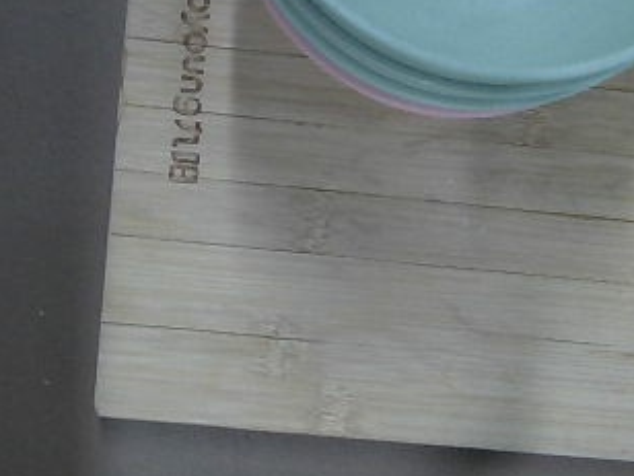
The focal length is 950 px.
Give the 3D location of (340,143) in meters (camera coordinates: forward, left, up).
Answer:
(0.328, -0.008, 0.033)

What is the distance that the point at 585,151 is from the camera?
0.333 metres

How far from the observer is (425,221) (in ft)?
1.088

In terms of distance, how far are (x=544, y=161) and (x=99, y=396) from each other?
175mm

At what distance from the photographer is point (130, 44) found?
32.3cm

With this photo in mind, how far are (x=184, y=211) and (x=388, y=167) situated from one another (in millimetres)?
72

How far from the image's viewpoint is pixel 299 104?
327 mm

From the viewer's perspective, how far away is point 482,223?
13.10 inches

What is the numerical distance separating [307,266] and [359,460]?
0.077 meters

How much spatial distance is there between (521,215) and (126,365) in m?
0.147

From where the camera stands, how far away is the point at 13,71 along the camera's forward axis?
33.5cm

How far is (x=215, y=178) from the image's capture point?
32.6 cm

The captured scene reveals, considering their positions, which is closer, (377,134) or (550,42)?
(550,42)

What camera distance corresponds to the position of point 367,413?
1.096ft

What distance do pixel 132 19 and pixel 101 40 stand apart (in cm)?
2.0

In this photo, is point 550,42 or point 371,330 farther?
point 371,330

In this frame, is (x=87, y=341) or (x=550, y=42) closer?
(x=550, y=42)

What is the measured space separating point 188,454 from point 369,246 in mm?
101

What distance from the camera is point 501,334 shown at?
335mm

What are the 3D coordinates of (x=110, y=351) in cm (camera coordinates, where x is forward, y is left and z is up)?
(32.8, 7.2, -3.9)

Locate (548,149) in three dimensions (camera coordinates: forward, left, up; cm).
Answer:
(33.3, -8.0, 3.1)
